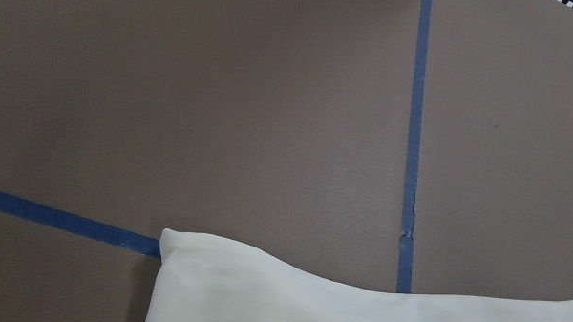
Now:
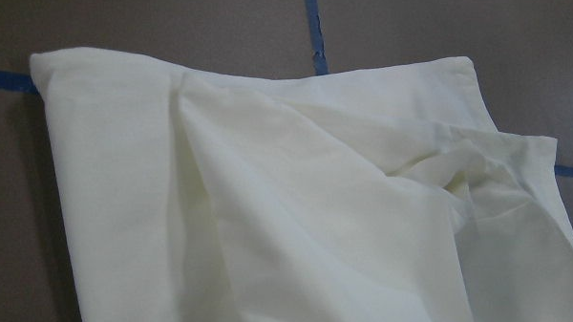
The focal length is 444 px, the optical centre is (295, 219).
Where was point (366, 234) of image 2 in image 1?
out of view
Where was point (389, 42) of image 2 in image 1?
[487, 228]
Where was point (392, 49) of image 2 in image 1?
[489, 235]
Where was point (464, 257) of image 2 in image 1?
out of view
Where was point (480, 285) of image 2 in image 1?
out of view
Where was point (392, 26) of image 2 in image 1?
[494, 210]
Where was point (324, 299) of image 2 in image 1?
out of view
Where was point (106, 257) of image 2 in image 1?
out of view
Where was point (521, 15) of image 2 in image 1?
out of view
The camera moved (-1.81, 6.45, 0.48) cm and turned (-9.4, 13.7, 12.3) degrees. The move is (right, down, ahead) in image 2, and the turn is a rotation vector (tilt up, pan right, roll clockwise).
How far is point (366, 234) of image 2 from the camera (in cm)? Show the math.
Same point in image 1: out of view, so can't triangulate
Estimated depth ~ 24.9 cm
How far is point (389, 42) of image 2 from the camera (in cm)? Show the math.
Same point in image 1: (487, 228)
Lens distortion: small
Corrected for the turn = (487, 228) rotated by (9.4, -13.7, -12.3) degrees = (363, 129)
Disparity in y = 129 - 42 = 87 px
Pixels from centre = 129 - 219 = -90 px
Depth = (focal length * move down - pixels from centre * move ahead) / disparity = (444 * 6.45 - (-90) * 0.48) / 87 = (2863.8 - (-43.2)) / 87 = 2907 / 87 = 33.4 cm
